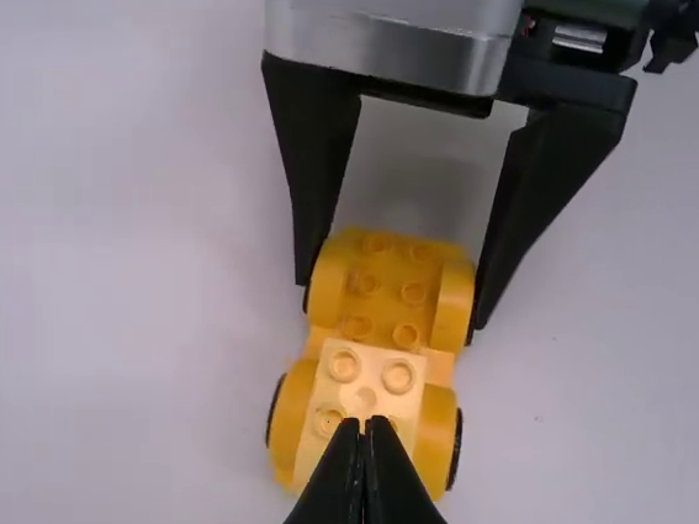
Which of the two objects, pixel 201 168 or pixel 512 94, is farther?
pixel 201 168

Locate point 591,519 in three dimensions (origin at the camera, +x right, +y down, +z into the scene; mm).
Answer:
(81, 87, 157)

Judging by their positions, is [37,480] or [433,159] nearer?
[37,480]

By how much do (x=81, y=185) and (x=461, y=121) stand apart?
0.18 meters

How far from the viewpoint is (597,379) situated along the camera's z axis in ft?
0.58

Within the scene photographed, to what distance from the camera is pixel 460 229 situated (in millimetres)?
205

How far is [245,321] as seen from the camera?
0.19 m

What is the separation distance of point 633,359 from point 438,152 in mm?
119

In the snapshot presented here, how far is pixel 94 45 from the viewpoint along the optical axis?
26.5 centimetres

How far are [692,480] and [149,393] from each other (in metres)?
0.20

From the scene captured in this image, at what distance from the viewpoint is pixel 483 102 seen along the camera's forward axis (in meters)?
0.17

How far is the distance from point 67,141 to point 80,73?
4.5cm

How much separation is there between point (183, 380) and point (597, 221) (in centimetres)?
18.3

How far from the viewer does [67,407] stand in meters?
0.18

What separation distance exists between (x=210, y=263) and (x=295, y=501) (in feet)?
0.33

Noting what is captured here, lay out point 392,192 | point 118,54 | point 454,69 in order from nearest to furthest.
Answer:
point 454,69 → point 392,192 → point 118,54

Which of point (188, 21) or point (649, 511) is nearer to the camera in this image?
point (649, 511)

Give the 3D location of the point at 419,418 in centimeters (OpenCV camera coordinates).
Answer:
(2.1, 4.6, 14.0)

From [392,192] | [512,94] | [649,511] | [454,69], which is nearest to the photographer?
[454,69]

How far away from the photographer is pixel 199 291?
20.0 cm

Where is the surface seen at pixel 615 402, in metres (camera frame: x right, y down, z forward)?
(0.098, 0.052, 0.172)

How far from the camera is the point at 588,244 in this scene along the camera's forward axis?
0.20m

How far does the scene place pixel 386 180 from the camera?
0.715ft
